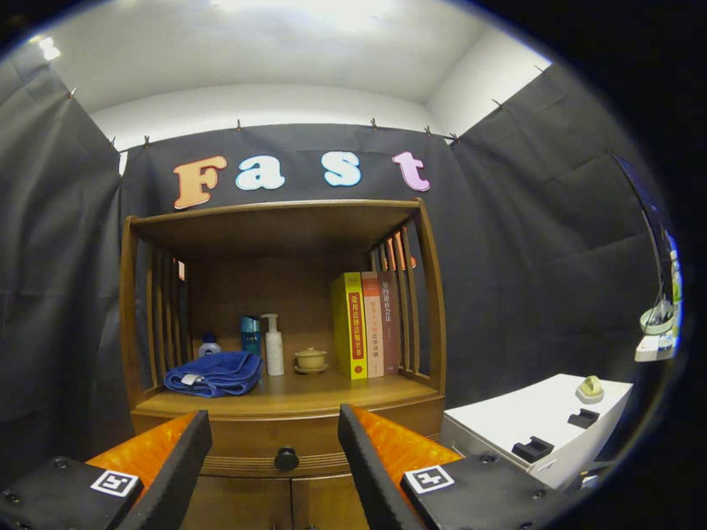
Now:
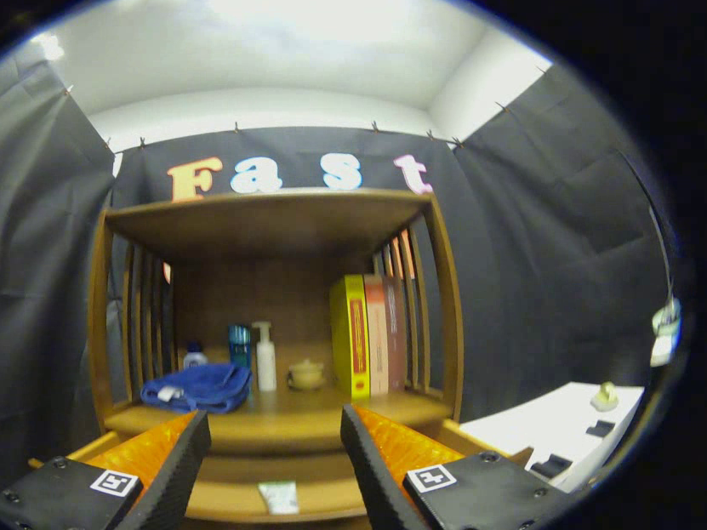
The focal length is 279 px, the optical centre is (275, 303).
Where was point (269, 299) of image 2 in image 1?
[276, 292]
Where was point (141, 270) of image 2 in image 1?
[162, 269]
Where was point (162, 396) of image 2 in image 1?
[185, 381]
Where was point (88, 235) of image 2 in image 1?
[100, 233]
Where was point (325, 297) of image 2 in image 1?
[327, 290]
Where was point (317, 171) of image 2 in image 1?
[319, 169]
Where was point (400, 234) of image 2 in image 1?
[394, 234]
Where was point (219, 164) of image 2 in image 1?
[224, 162]
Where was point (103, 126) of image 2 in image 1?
[106, 124]
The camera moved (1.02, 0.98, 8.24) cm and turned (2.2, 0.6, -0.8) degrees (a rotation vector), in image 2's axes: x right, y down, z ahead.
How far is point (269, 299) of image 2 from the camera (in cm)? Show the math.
Match in image 1: (276, 292)
Lens distortion: small
Without the rotation = (276, 292) rotated by (-2.2, -0.6, 0.8) degrees = (273, 303)
Parallax in x = 273 - 269 = 4 px, too small to triangulate
Depth ~ 76.8 cm
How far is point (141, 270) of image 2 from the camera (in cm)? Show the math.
Match in image 1: (162, 269)
Lens distortion: too large to triangulate
Depth ~ 59.5 cm
